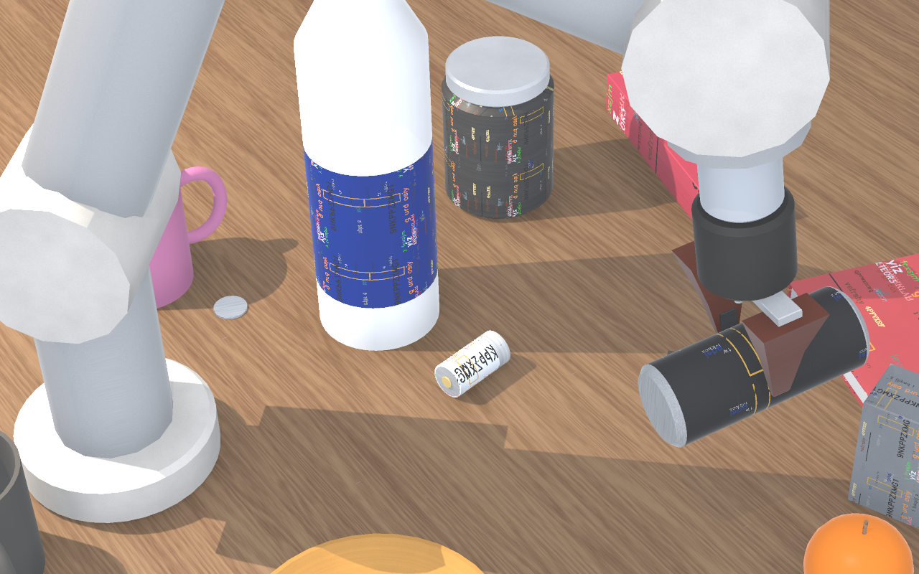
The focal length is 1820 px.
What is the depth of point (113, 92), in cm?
98.6
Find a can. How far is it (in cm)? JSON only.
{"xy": [736, 376], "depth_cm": 106.1}
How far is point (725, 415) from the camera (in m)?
1.064
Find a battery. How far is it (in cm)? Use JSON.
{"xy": [472, 364], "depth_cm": 125.5}
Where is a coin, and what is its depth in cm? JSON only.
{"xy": [230, 307], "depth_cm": 134.0}
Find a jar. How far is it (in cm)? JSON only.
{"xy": [498, 127], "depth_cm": 135.5}
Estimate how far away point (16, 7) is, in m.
1.681
